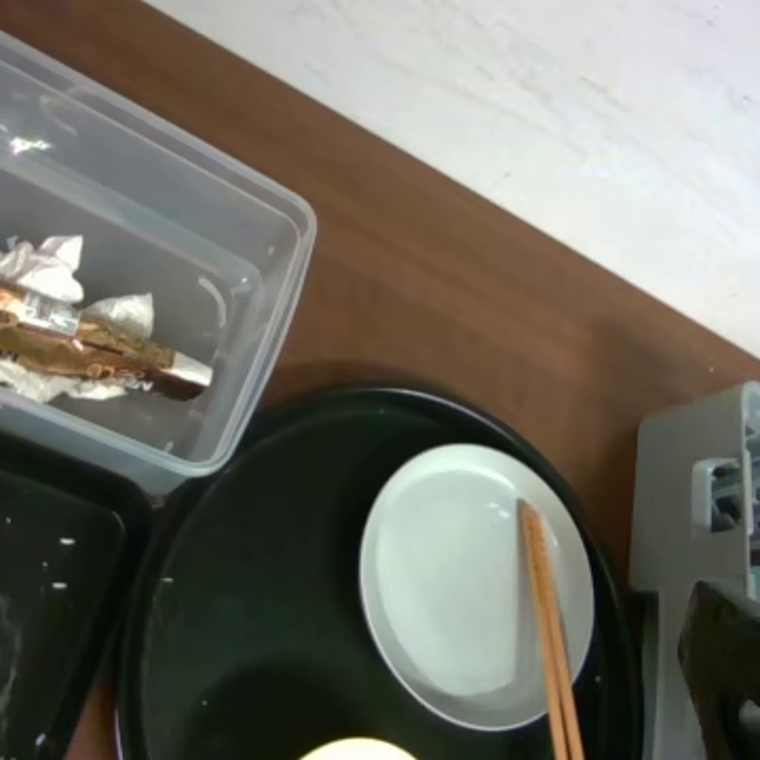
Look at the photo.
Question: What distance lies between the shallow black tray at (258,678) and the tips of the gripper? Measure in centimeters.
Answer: 34.7 centimeters.

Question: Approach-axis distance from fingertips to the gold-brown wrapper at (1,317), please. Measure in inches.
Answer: 10.7 inches.

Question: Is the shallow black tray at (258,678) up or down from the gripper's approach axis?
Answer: Down.

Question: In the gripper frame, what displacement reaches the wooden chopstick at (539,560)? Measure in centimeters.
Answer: Right 13.2 centimeters, then down 26.4 centimeters, then forward 32.1 centimeters.

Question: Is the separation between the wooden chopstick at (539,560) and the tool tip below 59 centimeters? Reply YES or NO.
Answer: YES.

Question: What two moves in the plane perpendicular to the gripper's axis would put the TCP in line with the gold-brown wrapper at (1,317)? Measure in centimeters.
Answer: Left 19.0 centimeters, then down 5.7 centimeters.

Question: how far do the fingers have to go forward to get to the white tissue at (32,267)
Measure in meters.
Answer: 0.299 meters.

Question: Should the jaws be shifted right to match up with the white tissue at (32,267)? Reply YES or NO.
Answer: NO.

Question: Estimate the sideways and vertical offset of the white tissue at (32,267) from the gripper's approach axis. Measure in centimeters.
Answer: Left 18.2 centimeters, then down 3.8 centimeters.

